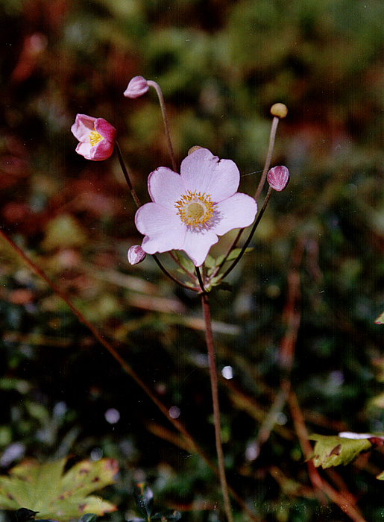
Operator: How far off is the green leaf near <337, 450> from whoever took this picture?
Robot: 30.7 cm
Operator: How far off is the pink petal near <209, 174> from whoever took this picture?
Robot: 29.0 cm
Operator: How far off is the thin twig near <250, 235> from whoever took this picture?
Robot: 28.1 cm
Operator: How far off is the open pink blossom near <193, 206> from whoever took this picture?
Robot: 29.1 cm
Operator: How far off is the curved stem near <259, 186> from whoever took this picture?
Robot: 29.3 cm
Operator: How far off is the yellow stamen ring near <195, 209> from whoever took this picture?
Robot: 29.1 cm
